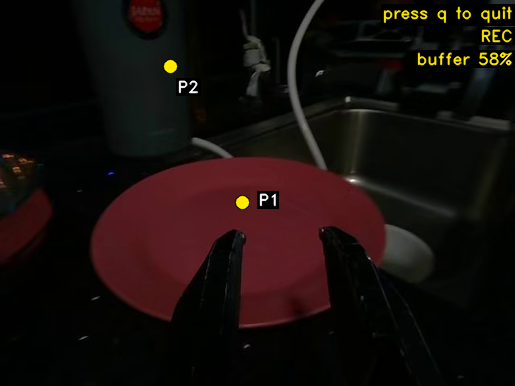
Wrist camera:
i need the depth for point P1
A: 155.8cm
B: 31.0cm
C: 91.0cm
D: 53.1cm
B
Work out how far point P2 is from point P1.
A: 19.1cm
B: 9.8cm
A
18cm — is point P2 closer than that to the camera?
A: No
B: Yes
A
